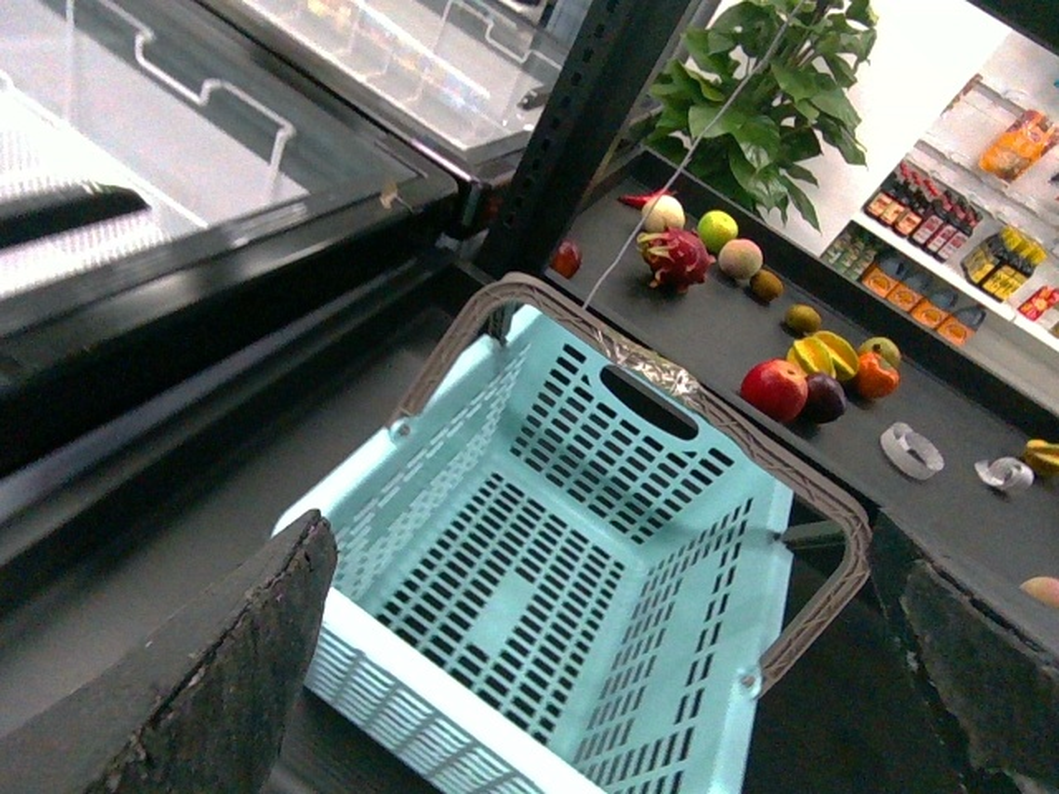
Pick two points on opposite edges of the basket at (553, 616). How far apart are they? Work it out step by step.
Actual size ≈ 29.4 cm
Opposite edges: (373, 437), (752, 725)
Size in the image = sqrt((752 - 373)^2 + (725 - 437)^2) = 476 px
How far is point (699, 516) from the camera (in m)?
0.662
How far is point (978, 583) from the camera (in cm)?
7.9
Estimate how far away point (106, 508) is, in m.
0.467
